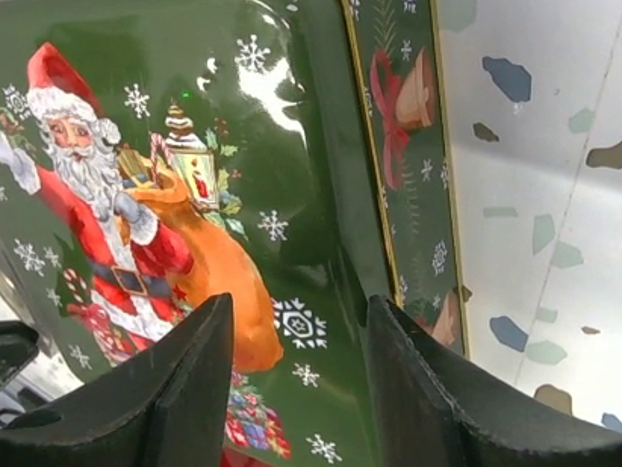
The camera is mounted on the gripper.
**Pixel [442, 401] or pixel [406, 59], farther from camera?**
When pixel [442, 401] and pixel [406, 59] are compared by camera distance, the farther is pixel [406, 59].

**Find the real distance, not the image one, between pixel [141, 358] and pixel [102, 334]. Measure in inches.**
The actual distance between pixel [141, 358] and pixel [102, 334] is close to 5.5 inches.

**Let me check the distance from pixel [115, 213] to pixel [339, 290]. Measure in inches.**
The straight-line distance between pixel [115, 213] and pixel [339, 290] is 2.9 inches.

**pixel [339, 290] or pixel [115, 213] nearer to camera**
Of pixel [115, 213] and pixel [339, 290], the one nearer the lens is pixel [339, 290].

